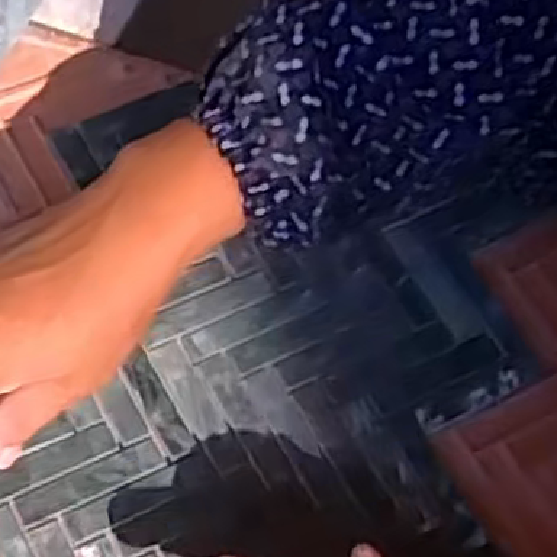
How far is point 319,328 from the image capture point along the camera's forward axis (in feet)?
1.51

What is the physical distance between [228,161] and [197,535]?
0.15m

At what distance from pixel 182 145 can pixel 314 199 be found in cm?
5.1

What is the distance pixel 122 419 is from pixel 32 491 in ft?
0.16

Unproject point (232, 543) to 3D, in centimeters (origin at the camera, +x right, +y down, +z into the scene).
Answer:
(-1.8, 10.5, 40.8)

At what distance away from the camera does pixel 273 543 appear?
412 mm

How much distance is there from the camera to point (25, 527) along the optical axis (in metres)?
0.40

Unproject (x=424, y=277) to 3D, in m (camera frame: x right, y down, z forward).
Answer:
(0.065, 0.001, 0.481)

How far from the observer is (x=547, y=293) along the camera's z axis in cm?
48.9

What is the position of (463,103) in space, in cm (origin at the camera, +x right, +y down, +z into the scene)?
(6.5, -6.1, 38.8)

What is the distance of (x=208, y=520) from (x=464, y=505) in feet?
0.35

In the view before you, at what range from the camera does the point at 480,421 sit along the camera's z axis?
453mm

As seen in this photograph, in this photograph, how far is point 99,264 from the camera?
0.36 meters

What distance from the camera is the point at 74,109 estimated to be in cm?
50.5

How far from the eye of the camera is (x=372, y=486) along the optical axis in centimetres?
43.0

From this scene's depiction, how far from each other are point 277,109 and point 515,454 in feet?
0.61

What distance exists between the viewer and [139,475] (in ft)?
1.37

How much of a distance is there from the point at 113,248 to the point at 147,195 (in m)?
0.02
